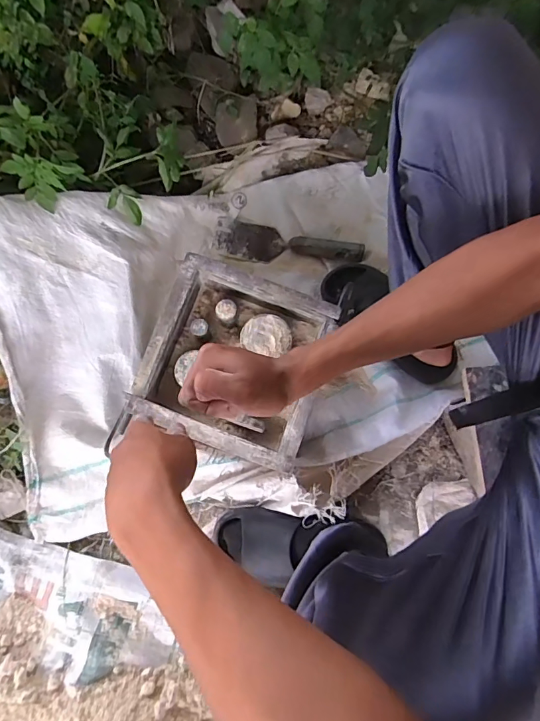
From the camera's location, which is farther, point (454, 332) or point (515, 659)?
point (454, 332)

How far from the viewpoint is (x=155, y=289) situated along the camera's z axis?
0.754 m

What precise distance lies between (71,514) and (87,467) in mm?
82

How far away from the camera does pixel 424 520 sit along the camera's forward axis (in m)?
0.684

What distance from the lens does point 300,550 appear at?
0.624 meters

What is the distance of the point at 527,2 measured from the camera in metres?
0.722

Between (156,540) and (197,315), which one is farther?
(197,315)

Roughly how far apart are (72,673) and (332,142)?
3.207 ft

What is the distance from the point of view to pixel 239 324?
0.705 meters

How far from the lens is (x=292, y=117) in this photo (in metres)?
0.846

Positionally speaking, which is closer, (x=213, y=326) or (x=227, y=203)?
(x=213, y=326)

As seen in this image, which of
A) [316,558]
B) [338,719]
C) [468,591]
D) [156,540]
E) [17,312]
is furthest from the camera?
[17,312]

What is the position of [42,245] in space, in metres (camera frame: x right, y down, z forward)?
(-0.331, -0.167, 0.643)

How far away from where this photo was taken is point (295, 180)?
0.811m

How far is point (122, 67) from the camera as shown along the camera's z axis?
73.5 cm

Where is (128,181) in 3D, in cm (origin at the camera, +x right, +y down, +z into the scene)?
(-25.4, -32.0, 79.1)

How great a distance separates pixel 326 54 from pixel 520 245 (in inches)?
27.98

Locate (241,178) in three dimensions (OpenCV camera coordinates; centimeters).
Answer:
(-5.3, -33.9, 82.3)

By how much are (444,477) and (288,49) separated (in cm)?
68.4

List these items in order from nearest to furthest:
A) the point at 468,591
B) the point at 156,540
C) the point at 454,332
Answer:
1. the point at 156,540
2. the point at 468,591
3. the point at 454,332

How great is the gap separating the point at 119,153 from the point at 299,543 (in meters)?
0.629

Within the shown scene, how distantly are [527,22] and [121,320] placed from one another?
836 mm

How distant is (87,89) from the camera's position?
65.3cm
